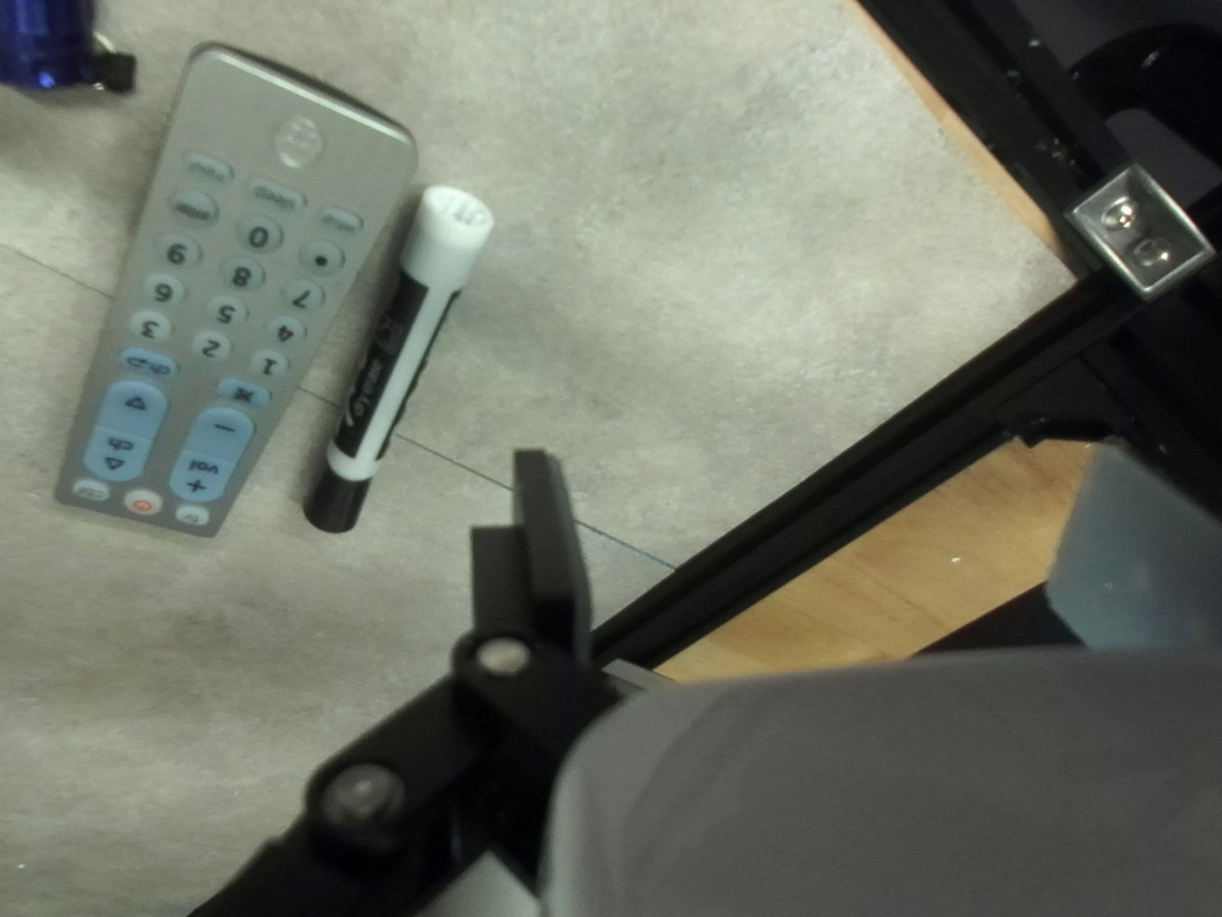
narrower than 10 cm, the long grey remote? Yes or no?
Yes
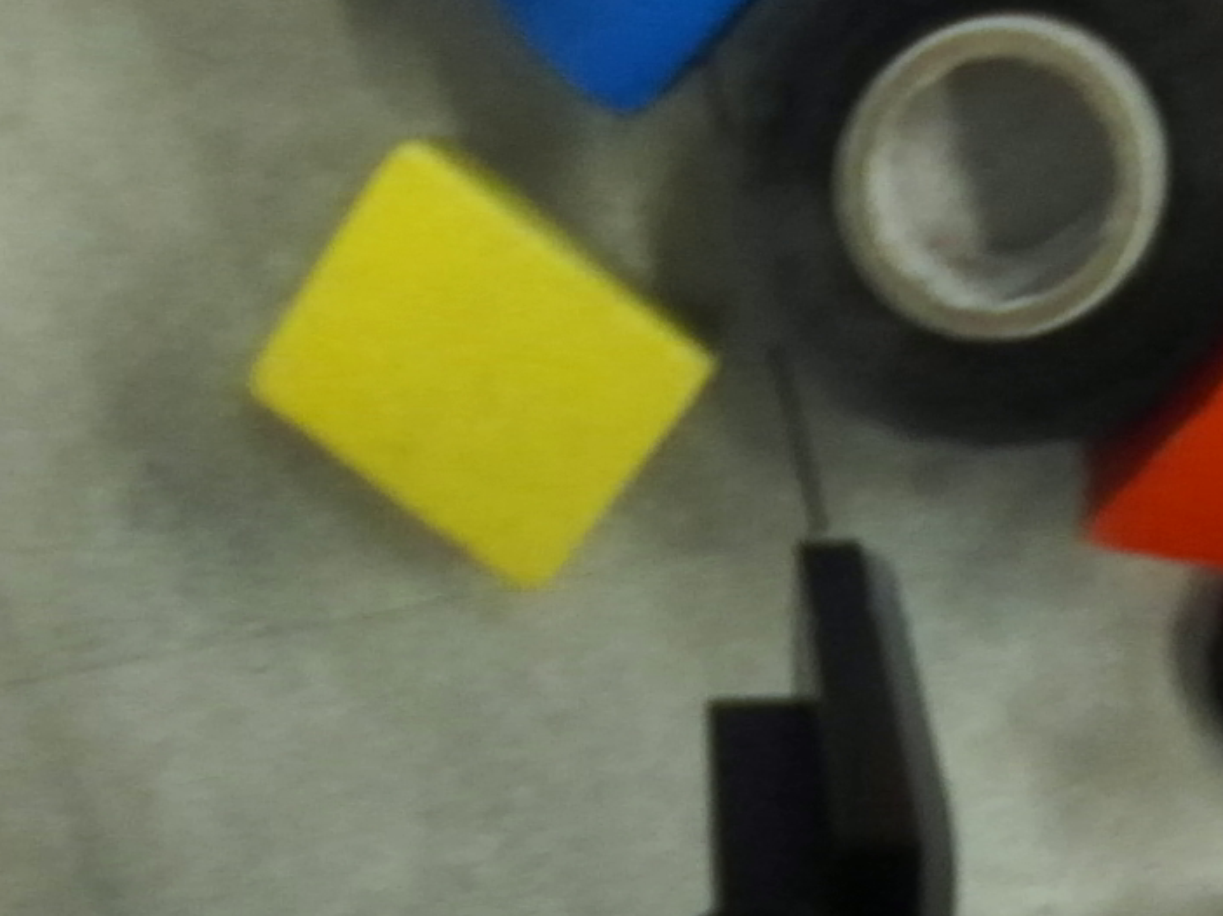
narrower than 5 cm, the yellow block at x=474, y=364? Yes or no?
Yes
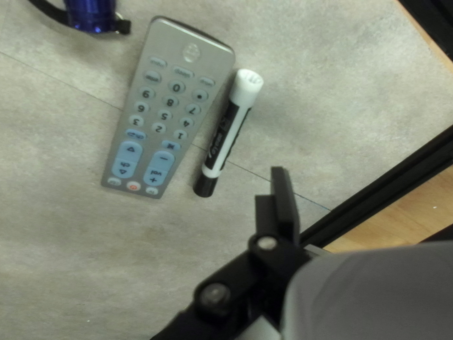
narrower than 6.5 cm, the remote? Yes or no?
Yes
